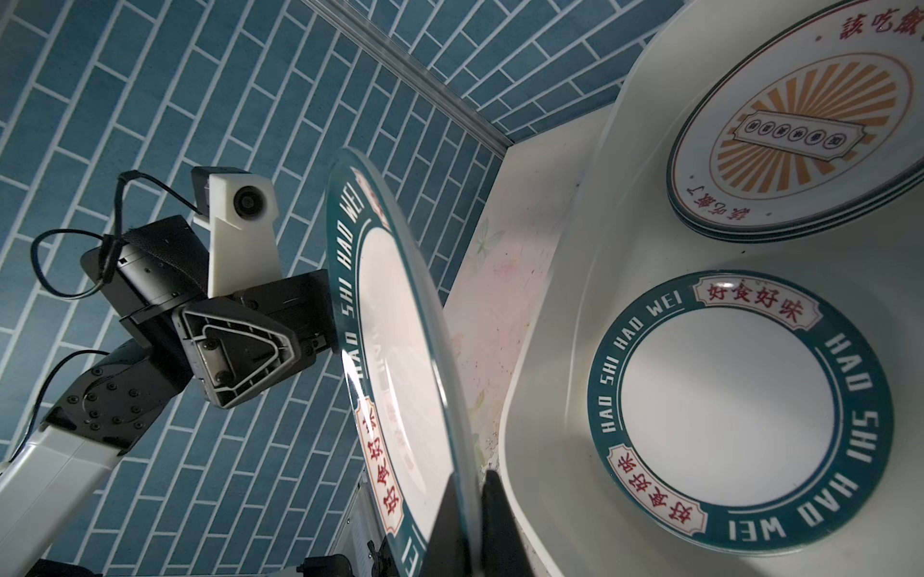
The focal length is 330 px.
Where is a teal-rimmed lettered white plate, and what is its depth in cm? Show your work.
Position in the image: (739, 401)
Opposite edges: (653, 518), (827, 302)
Apparent size = √((827 - 653)² + (518 - 302)²) = 277 px
True size ≈ 17.2 cm
Distance = focal length · true size / apparent size = 330 · 17.2 / 277 = 20.5 cm
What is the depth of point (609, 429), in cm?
28.6
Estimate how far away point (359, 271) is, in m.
0.16
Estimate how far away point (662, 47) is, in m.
0.31
